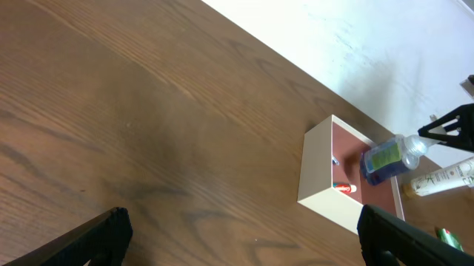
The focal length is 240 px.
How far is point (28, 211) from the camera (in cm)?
27.5
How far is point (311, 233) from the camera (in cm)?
45.6
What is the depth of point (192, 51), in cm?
54.9
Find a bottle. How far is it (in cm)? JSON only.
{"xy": [392, 159], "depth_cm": 47.7}
